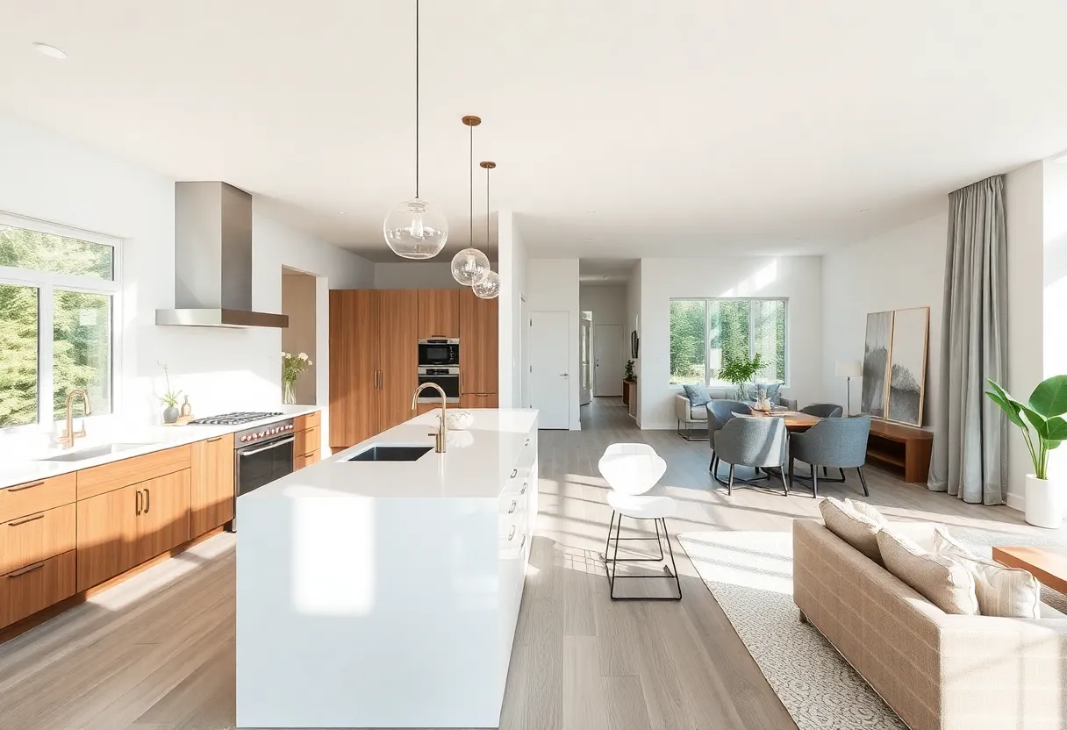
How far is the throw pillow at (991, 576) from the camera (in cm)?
195.0
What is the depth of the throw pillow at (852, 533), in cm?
255.3
